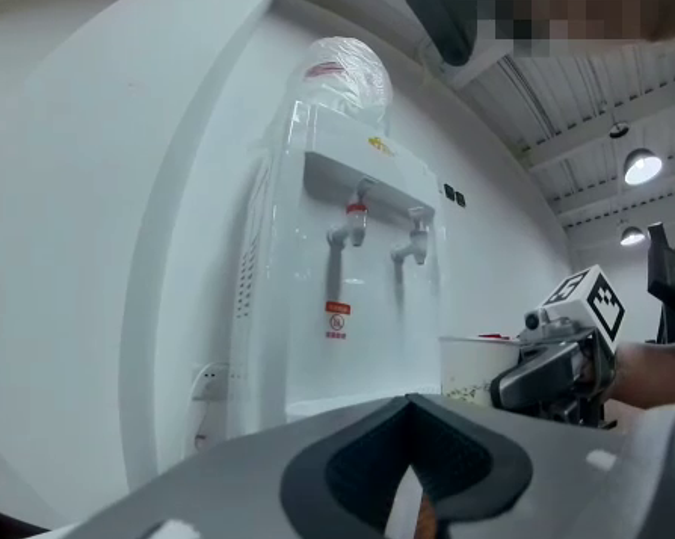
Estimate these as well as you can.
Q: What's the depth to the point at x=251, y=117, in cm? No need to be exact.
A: About 73 cm.
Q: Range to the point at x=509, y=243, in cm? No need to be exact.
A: Looks like 164 cm.
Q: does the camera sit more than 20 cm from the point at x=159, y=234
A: Yes.
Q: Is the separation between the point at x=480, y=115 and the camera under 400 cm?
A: Yes.
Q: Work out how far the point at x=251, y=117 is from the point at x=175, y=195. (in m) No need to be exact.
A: My estimate is 0.45 m.
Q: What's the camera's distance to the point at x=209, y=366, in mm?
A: About 493 mm from the camera.
